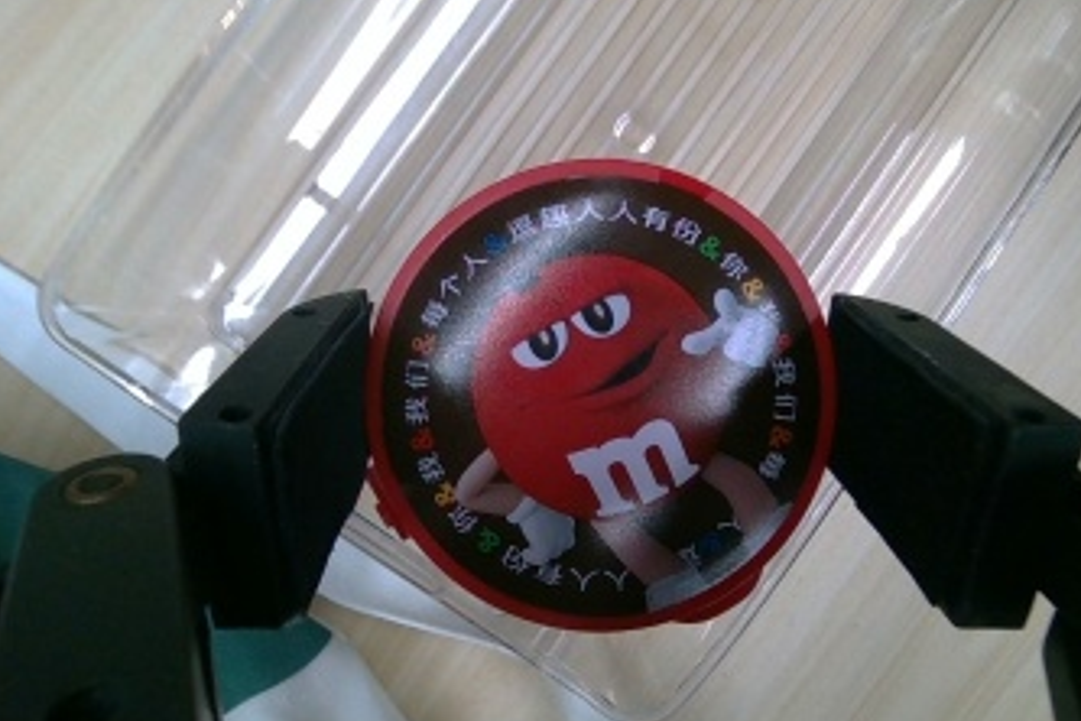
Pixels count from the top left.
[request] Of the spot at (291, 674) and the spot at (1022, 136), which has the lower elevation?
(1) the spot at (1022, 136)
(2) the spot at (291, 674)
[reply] 1
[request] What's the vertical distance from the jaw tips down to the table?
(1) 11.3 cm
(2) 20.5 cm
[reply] 1
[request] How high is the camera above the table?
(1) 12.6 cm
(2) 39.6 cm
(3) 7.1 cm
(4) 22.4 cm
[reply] 4
